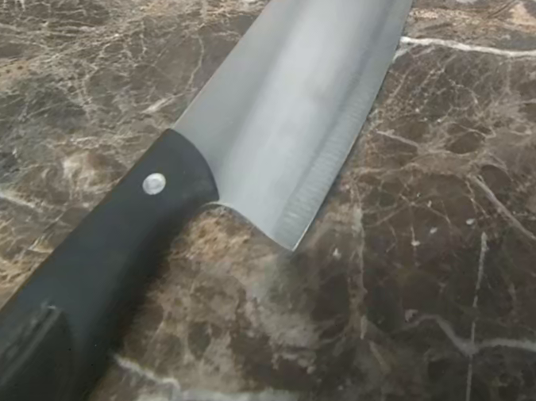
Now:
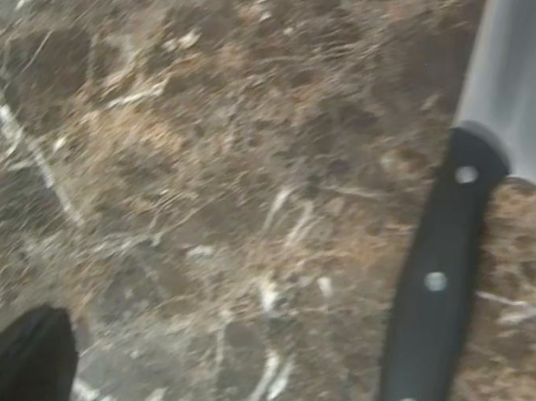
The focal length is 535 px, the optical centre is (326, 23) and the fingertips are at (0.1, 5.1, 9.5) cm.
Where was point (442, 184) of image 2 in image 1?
[114, 194]
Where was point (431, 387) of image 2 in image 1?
out of view
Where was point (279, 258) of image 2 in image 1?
out of view
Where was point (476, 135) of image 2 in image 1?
[185, 141]
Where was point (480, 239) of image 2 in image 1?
[148, 283]
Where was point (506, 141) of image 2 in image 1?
[223, 161]
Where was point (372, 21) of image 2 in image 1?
[126, 10]
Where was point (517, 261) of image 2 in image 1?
[187, 320]
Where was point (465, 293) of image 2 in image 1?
[97, 357]
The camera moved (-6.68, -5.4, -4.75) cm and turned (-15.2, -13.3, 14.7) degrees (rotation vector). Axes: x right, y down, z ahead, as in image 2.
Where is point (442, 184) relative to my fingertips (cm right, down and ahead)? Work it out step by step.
Same point in image 1: (114, 194)
Lens distortion: small
With the camera's turn undone = (114, 194) rotated by (15.2, 13.3, -14.7) degrees = (282, 70)
Shift in x = 282 − 442 = -160 px
Pixels from centre = 282 − 326 = -44 px
Depth = (focal length × move right − pixels from centre × move ahead) ÷ shift = (535 × (-6.68) − (-44) × (-4.75)) ÷ (-160) = (-3573.8 − 209) ÷ (-160) = -3782.8 ÷ (-160) = 23.6 cm
Right of the camera ≈ 5.1 cm
Down from the camera ≈ 6.6 cm
From the fingertips = (right, down, depth) − fingertips = (5.1, 6.6, 23.6) − (0.1, 5.1, 9.5) = (5.0, 1.5, 14.1) cm
If I closed now, would that point be between the fingertips? no
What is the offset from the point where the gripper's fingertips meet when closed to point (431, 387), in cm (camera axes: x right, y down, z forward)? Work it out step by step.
Same point in image 1: out of view, so can't triangulate
Estimated depth ≈ 20.6 cm
Right of the camera ≈ 4.0 cm
Down from the camera ≈ 13.1 cm
From the fingertips = (right, down, depth) − fingertips = (4.0, 13.1, 20.6) − (0.1, 5.1, 9.5) = (3.9, 8.0, 11.1) cm
If I closed now, would that point be between the fingertips? no
